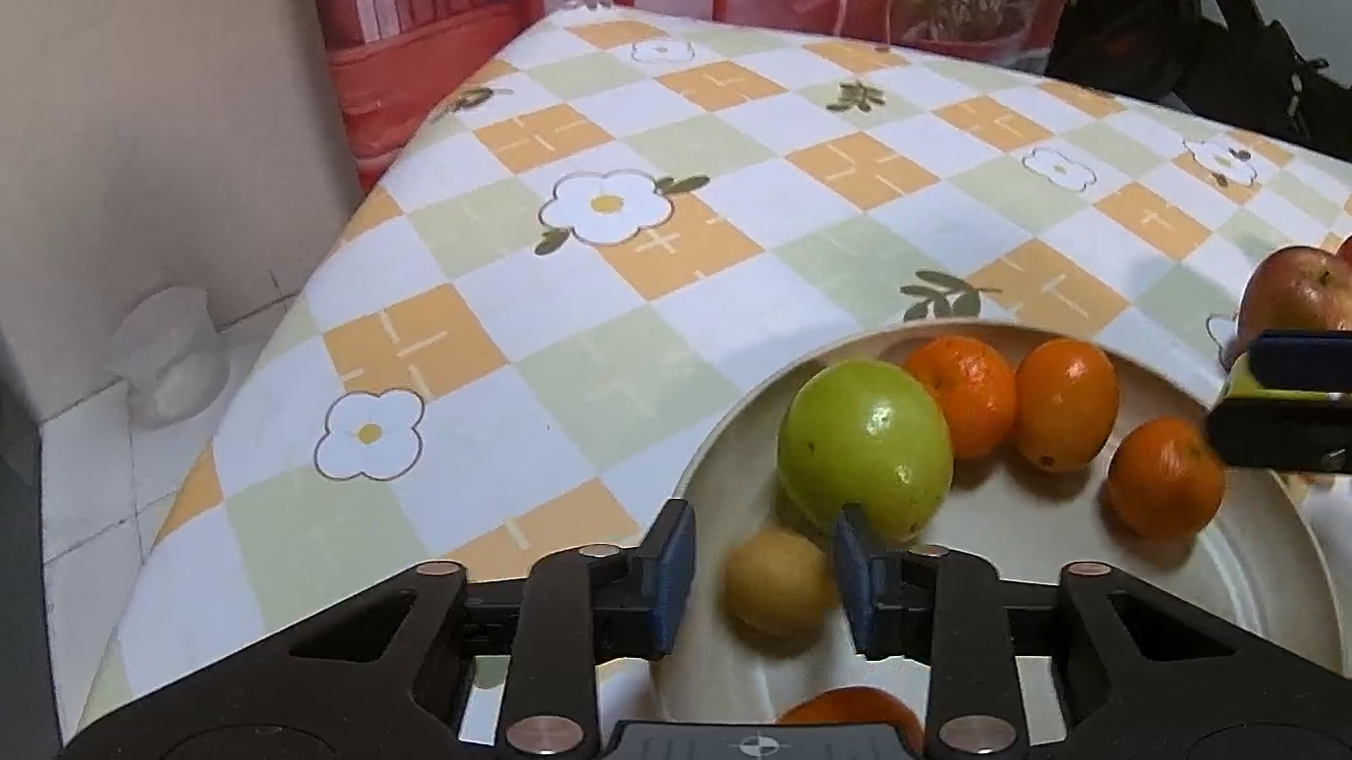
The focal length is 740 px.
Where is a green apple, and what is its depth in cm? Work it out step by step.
Location: (865, 437)
Opposite edges: (778, 435), (952, 460)
Size in pixels = sqrt((952 - 778)**2 + (460 - 435)**2) = 176 px
Physical size ~ 4.4 cm
Depth = focal length * physical size / size in pixels = 740 * 4.4 / 176 = 18.5 cm
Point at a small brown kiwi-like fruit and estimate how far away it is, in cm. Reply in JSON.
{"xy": [777, 588], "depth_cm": 15.9}
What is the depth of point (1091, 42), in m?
1.295
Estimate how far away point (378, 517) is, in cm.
19.3
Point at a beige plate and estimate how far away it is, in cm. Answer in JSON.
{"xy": [1258, 570], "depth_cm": 18.6}
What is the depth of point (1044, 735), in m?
0.154
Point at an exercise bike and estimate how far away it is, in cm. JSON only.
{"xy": [1138, 33], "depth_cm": 120.7}
